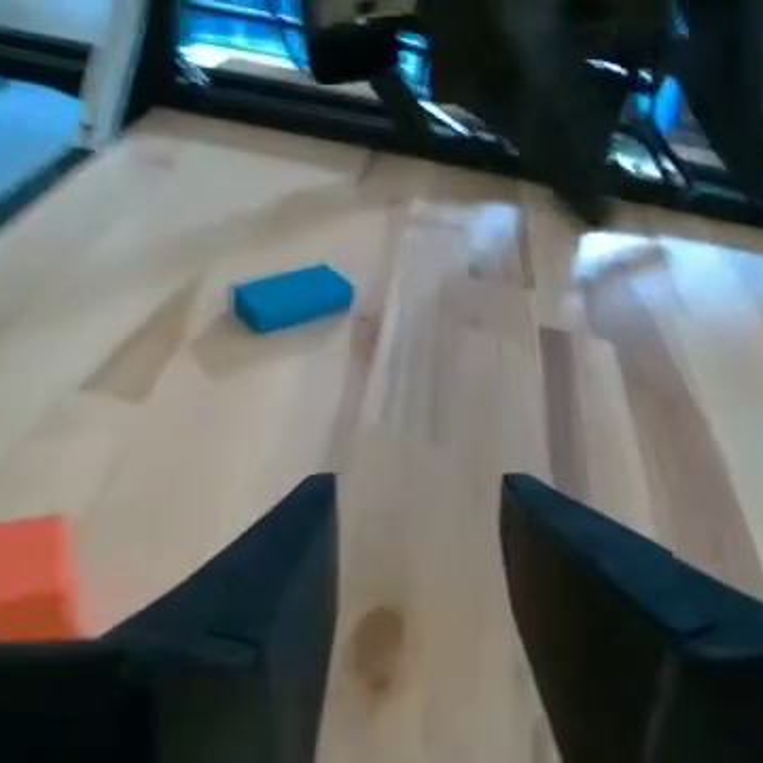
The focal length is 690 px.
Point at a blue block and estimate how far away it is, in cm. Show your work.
Pixel: (291, 299)
Endpoints: (234, 313), (350, 284)
Span in pixels = √((350 − 234)² + (313 − 284)²) = 120 px
Real span ≈ 6.5 cm
Distance from the camera = focal length × real span / span in pixels = 690 × 6.5 / 120 = 37.4 cm
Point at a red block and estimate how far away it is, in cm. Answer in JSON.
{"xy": [13, 577], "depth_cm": 20.1}
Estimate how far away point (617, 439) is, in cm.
33.0
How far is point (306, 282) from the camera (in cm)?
37.3
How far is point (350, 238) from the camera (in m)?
0.447
